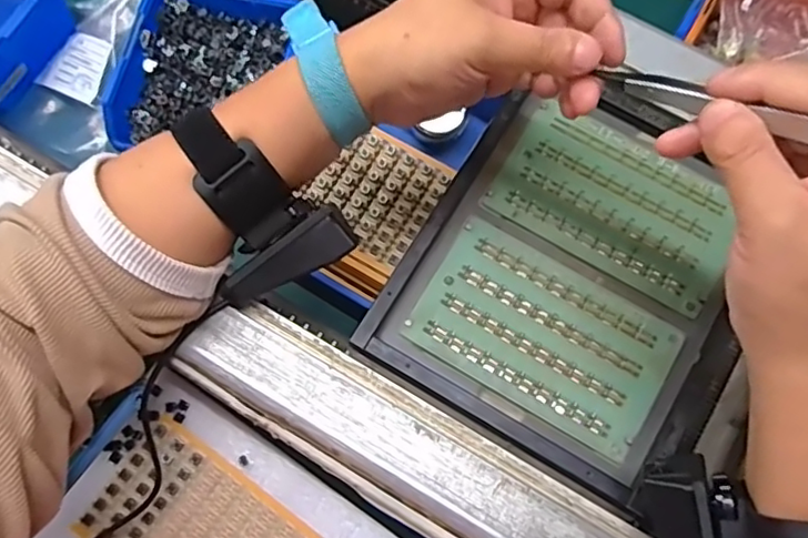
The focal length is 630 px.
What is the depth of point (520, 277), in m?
0.352
